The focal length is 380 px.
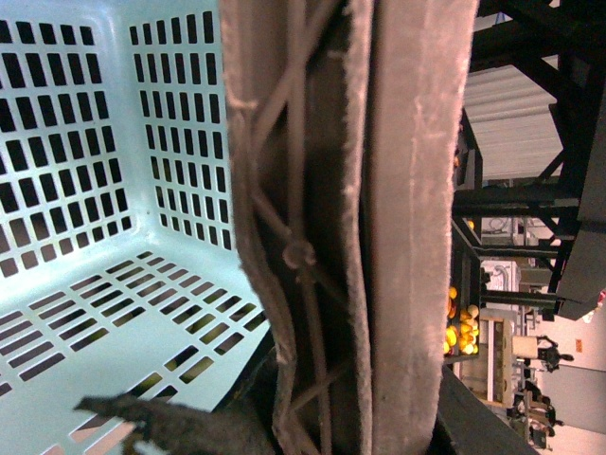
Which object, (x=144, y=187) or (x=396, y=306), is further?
(x=144, y=187)

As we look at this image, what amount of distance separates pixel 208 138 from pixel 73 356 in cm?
17.6

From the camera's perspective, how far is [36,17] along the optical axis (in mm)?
245

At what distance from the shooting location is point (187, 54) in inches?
10.39

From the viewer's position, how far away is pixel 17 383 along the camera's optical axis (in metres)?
0.224

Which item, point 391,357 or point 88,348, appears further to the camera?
point 88,348

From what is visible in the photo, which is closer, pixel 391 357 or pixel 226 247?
pixel 391 357

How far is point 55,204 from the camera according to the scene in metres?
0.288

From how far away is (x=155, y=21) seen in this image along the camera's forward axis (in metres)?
0.266

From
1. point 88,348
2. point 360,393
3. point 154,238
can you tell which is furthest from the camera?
point 154,238

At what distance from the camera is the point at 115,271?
32.2 cm

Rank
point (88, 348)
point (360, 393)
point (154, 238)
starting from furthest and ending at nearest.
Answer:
point (154, 238), point (88, 348), point (360, 393)

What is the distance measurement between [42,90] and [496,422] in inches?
12.51

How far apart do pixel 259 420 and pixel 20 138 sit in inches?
11.10

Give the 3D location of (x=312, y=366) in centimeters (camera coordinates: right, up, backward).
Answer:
(0.2, -2.7, -7.6)

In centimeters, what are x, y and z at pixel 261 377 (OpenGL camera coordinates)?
(-0.9, -3.0, -7.9)

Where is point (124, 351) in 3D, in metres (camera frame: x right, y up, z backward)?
(-0.119, -0.079, -0.251)

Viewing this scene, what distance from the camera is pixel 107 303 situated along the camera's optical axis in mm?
290

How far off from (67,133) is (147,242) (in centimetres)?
11.6

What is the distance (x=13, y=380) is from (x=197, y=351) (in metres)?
0.107

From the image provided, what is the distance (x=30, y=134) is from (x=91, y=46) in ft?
0.255

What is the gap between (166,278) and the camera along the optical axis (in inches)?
12.51

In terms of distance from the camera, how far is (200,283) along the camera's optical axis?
311mm
